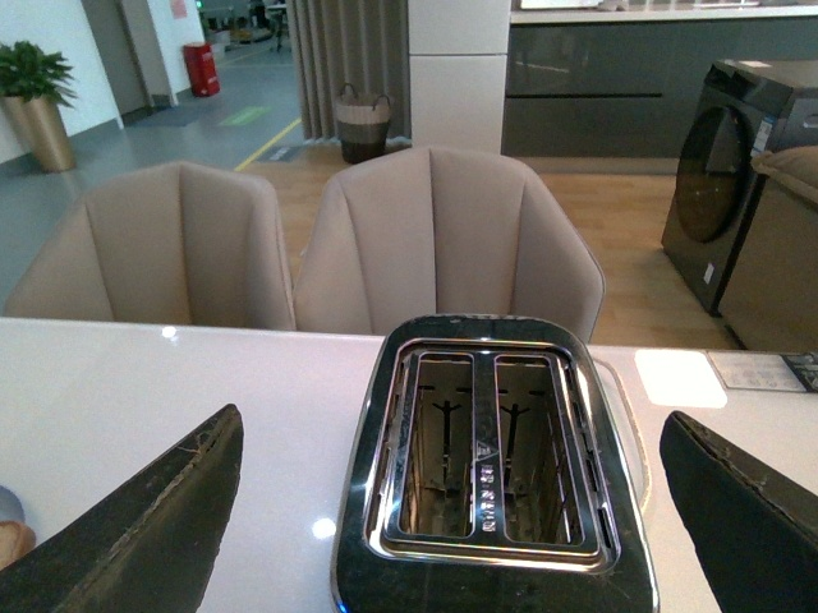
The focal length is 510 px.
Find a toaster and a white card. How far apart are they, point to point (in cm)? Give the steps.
Toaster: pixel (371, 511), depth ≈ 25.7 cm
White card: pixel (679, 376), depth ≈ 63.5 cm
Gap in the image plane ≈ 35.9 cm
Depth gap = 63.5 − 25.7 = 37.8 cm
Straight-line distance = √(gap in the image plane² + depth gap²) = √(35.9² + 37.8²) = 52.1 cm
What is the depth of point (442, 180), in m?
0.848
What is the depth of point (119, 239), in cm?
85.8
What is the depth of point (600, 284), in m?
0.819
